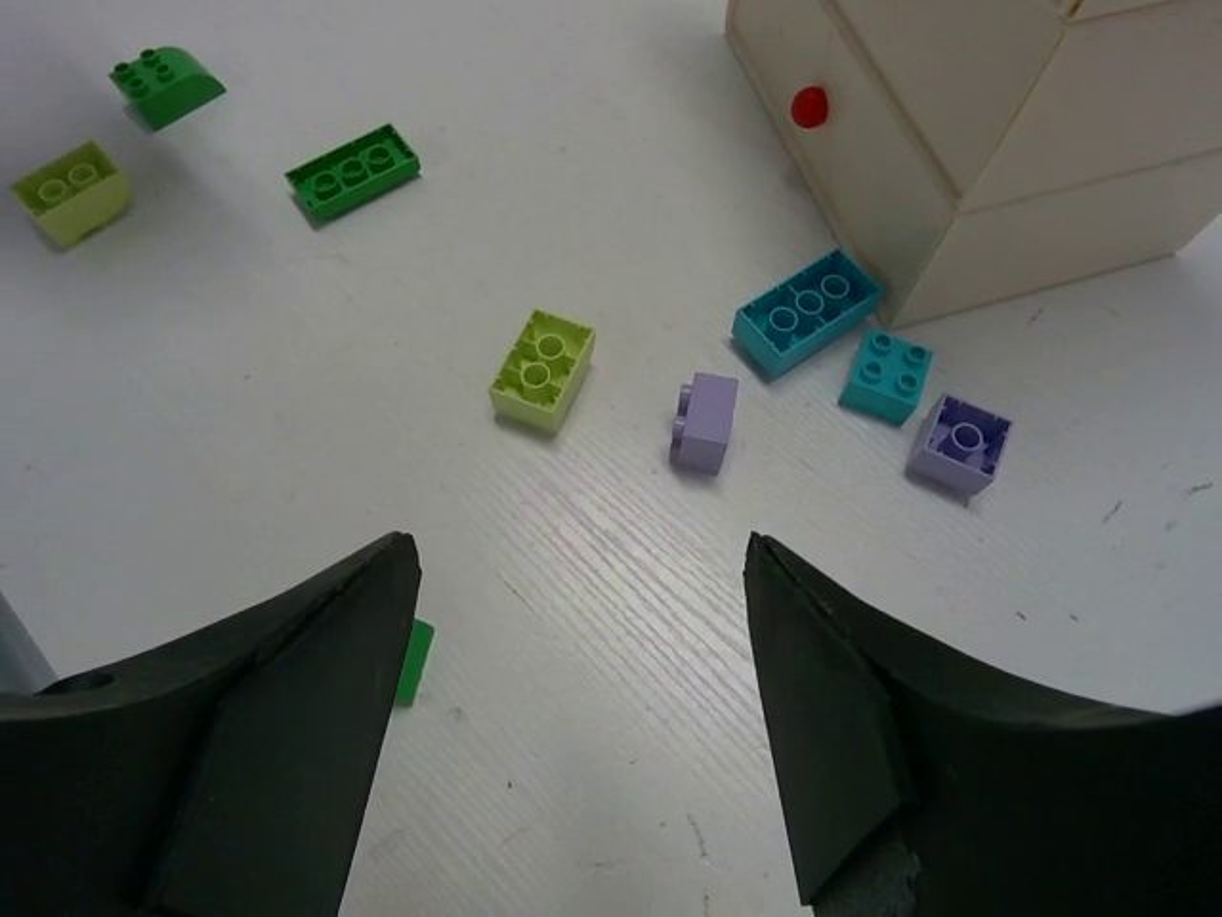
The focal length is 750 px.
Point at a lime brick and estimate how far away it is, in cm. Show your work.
Location: (547, 369)
Endpoints: (521, 425), (562, 318)
Size in the image = √((562 − 521)² + (425 − 318)²) = 115 px
True size ≈ 5.3 cm
Depth = focal length × true size / size in the image = 750 × 5.3 / 115 = 34.6 cm
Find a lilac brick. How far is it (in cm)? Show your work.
Location: (705, 419)
Endpoints: (694, 474), (711, 374)
Size in the image = √((711 − 694)² + (474 − 374)²) = 101 px
True size ≈ 4.6 cm
Depth = focal length × true size / size in the image = 750 × 4.6 / 101 = 34.2 cm
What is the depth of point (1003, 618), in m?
0.310
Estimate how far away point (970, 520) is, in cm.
32.8
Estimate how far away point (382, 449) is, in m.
0.341
